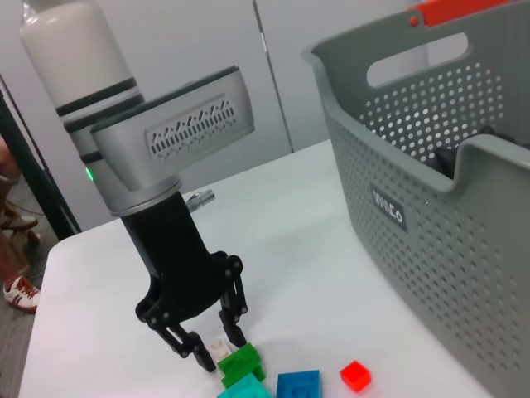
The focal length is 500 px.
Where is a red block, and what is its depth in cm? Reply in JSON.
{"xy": [356, 376], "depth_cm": 36.2}
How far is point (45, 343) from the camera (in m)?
0.514
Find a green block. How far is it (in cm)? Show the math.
Location: (243, 362)
Endpoints: (222, 370), (260, 360)
Apparent size = sqrt((260 - 222)^2 + (370 - 360)^2) = 39 px
Real size: about 3.1 cm
Depth = focal length * real size / apparent size = 500 * 3.1 / 39 = 39.7 cm
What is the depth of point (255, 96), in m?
0.807
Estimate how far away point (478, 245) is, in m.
0.267
